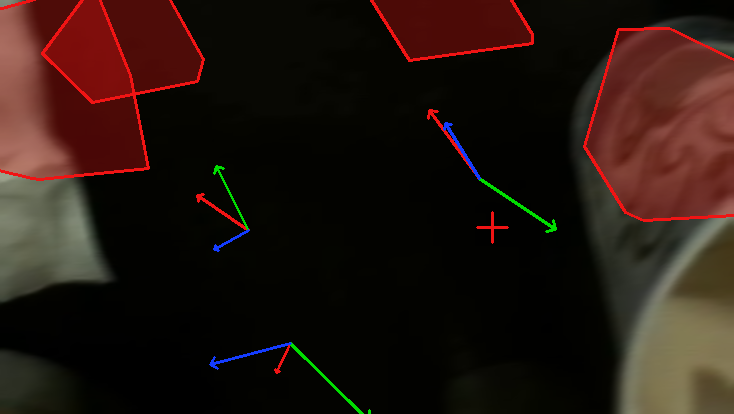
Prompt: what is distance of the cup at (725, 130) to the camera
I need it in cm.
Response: 16.7 cm

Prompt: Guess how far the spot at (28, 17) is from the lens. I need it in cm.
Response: 23.7 cm

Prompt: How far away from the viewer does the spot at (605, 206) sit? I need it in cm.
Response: 20.1 cm

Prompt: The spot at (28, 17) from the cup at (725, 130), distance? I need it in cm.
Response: 15.2 cm

